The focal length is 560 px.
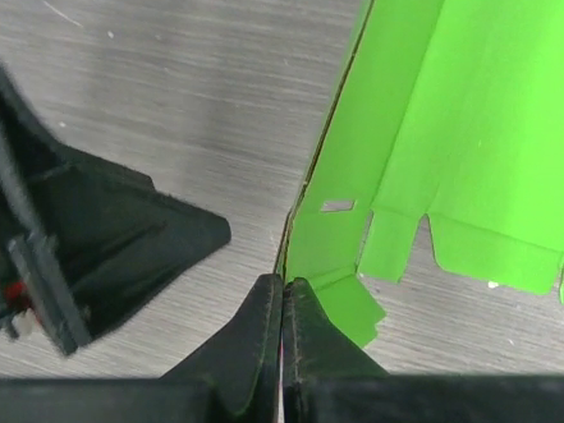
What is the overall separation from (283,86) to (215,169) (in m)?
0.071

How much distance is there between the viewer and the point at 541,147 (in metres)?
0.322

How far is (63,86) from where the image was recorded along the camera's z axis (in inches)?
15.80

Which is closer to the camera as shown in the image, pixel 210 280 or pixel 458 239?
pixel 458 239

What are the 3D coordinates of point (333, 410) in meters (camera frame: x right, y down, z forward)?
(0.003, 0.013, 0.035)

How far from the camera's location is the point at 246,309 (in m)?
0.117

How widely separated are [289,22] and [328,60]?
36 mm

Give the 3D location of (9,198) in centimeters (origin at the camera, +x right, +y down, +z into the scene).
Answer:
(-8.3, -0.4, 17.0)

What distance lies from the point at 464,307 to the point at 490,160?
0.092 meters

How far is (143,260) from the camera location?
21.5 cm

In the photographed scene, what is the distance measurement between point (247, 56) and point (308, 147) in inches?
2.90

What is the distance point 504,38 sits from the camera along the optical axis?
1.033 feet

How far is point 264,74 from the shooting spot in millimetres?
367

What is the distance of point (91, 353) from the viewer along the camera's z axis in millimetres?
402

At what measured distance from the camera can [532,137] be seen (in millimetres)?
322

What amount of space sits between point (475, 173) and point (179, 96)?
20.0cm

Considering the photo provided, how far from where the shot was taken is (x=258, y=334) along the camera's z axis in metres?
0.100

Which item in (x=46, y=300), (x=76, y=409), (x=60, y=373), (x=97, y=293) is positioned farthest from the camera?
(x=60, y=373)

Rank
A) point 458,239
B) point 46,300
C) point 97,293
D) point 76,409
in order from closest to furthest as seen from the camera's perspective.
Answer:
point 76,409 < point 46,300 < point 97,293 < point 458,239

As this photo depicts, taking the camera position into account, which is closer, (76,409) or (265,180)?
(76,409)

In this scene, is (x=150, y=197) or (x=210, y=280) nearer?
(x=150, y=197)

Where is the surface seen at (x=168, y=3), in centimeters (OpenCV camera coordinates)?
(-7.8, -14.2, 38.1)

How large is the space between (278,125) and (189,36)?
0.088m
